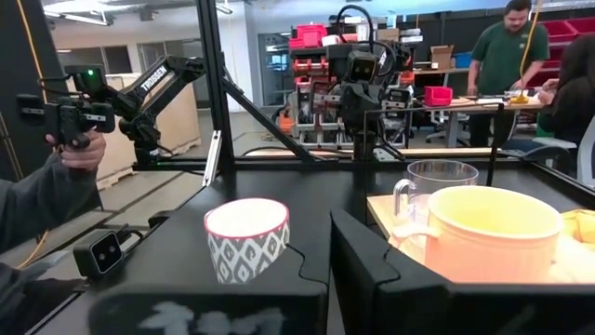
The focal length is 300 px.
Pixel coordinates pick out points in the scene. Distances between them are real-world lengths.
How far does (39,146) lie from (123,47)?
272.2 cm

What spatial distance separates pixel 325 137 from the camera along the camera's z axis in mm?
2679

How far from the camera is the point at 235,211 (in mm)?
314

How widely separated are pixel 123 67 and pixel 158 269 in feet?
16.683

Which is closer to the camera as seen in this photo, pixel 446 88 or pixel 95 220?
pixel 446 88

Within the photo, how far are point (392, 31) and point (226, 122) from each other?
1934 mm

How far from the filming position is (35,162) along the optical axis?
234.0 cm

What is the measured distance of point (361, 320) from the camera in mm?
69

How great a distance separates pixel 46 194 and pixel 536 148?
99.9 cm

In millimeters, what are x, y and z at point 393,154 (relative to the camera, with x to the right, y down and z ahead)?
(238, -39, 758)

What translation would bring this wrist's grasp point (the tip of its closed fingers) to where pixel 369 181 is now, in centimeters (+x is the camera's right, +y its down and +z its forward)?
(14.4, 0.6, 55.3)

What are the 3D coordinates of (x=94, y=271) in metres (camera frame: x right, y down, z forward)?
(-0.263, 0.129, 0.380)

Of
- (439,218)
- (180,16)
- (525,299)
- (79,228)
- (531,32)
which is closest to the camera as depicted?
(525,299)

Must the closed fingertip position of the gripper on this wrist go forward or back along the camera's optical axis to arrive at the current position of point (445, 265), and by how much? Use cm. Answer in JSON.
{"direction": "forward", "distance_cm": 11.3}

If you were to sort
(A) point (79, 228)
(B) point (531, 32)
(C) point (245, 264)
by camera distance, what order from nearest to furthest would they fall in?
(C) point (245, 264), (B) point (531, 32), (A) point (79, 228)

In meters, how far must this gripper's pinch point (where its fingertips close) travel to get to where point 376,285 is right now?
0.051

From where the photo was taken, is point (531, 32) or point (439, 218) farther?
point (531, 32)

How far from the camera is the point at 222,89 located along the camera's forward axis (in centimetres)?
74.5

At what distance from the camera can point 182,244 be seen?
1.505 feet

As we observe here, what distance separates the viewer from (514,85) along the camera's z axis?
2423mm

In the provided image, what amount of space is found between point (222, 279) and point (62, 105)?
0.398 metres

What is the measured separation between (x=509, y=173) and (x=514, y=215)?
0.507 meters

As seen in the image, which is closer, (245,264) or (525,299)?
(525,299)

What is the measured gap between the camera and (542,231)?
0.207 m

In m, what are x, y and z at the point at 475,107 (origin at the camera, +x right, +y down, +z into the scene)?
(1.307, -0.468, 2.210)

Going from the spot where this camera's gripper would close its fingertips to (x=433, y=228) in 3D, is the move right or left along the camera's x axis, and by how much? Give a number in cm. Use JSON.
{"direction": "right", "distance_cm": 9.0}

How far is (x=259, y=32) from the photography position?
4668mm
